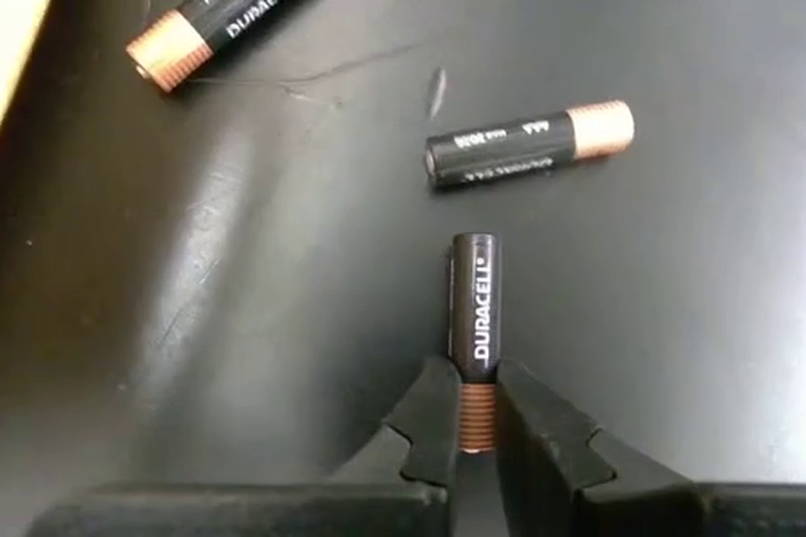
Input: The black-and-copper battery at x=513, y=147: how long? Roughly is fine.
Output: ~2 in.
Input: Compute the depth of the black-and-copper battery at x=513, y=147 in camera coordinates. Roughly is fine.
Output: ~4 in.
